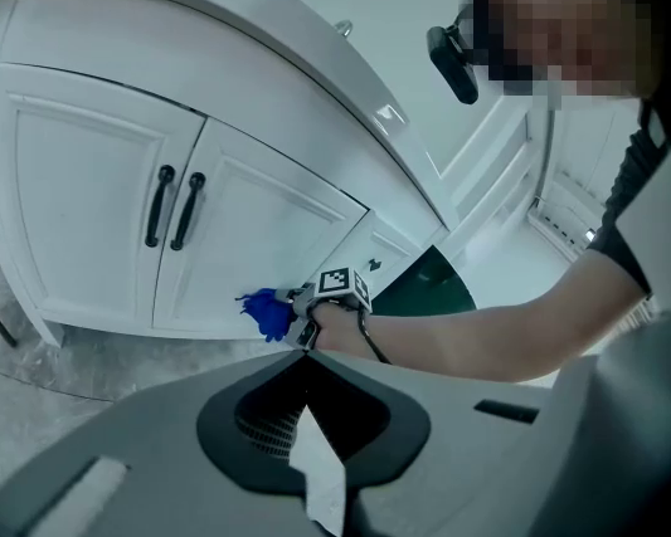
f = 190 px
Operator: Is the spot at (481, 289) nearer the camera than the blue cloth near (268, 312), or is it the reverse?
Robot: the blue cloth near (268, 312)
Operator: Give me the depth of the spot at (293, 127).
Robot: roughly 19.1 centimeters
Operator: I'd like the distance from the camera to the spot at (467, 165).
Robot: roughly 135.3 centimeters
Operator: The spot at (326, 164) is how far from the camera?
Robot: roughly 24.8 centimeters
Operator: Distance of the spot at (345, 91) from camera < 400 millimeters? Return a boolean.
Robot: true
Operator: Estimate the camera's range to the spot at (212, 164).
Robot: roughly 17.7 centimeters
